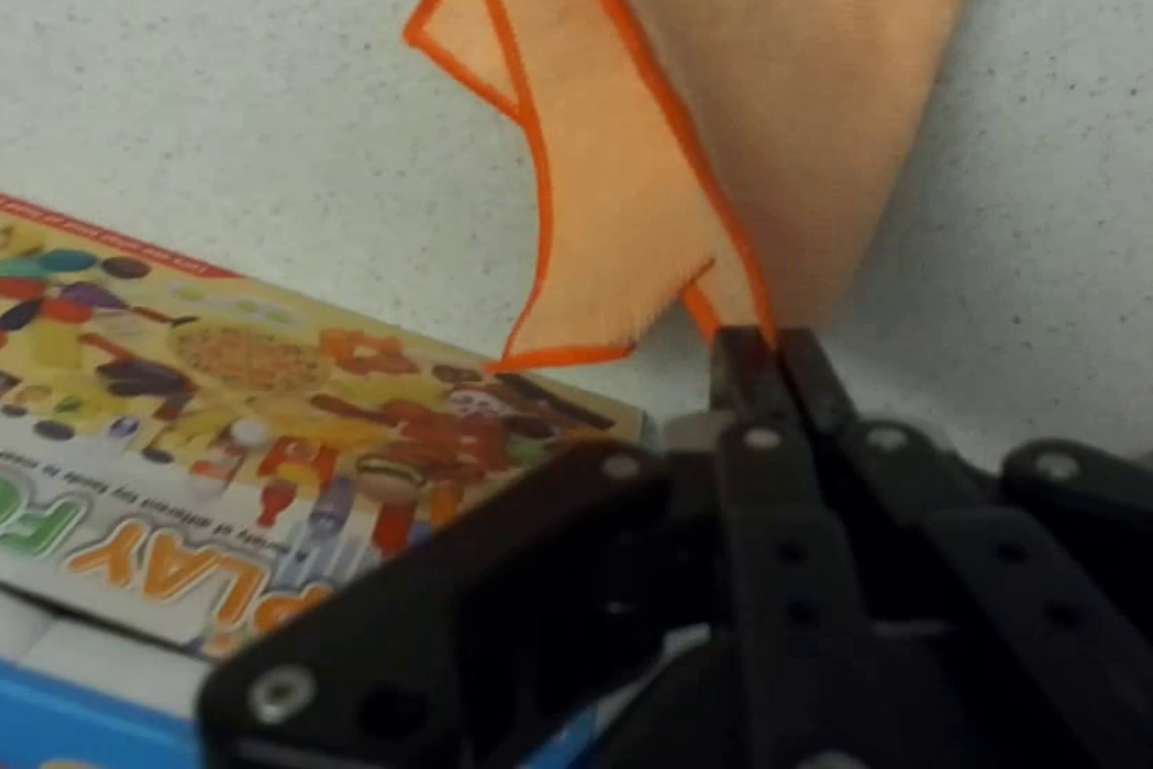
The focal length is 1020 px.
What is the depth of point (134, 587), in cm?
25.4
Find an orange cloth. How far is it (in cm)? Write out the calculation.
Location: (691, 6)
Opposite edges: (444, 68), (935, 68)
Size in pixels = 935 - 444 = 491 px
Real size: about 14.6 cm
Distance from the camera = focal length * real size / size in pixels = 1020 * 14.6 / 491 = 30.3 cm
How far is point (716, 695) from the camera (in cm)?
8.7
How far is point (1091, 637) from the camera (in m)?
0.086
